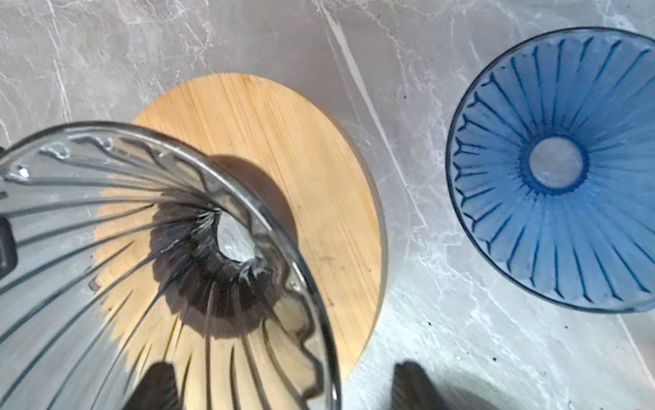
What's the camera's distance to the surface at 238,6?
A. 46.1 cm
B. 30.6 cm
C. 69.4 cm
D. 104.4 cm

B

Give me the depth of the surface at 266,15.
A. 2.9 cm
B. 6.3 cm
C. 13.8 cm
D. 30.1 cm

D

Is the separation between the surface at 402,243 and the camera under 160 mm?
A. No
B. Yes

A

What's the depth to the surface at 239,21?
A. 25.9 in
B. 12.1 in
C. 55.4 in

B

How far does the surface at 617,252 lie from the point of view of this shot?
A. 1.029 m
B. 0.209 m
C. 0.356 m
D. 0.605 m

B

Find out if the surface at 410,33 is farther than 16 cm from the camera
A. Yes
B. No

A

